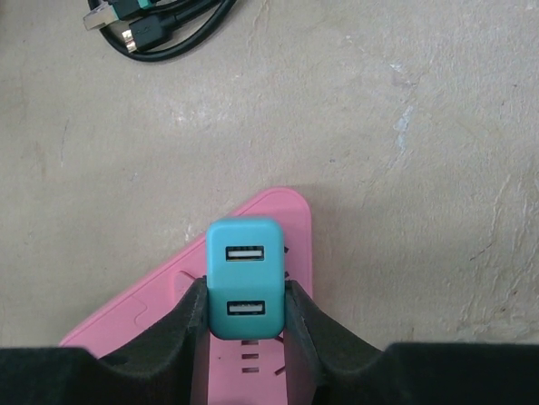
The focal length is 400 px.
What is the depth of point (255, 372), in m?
0.17
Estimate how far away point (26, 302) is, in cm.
26.6
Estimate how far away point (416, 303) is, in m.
0.19
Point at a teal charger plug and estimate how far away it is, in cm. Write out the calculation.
Pixel: (245, 240)
Opposite edges: (245, 217), (245, 339)
Size in pixels = 339 - 217 = 122 px
Real size ≈ 4.0 cm
Depth = focal length · real size / size in pixels = 400 · 4.0 / 122 = 13.1 cm
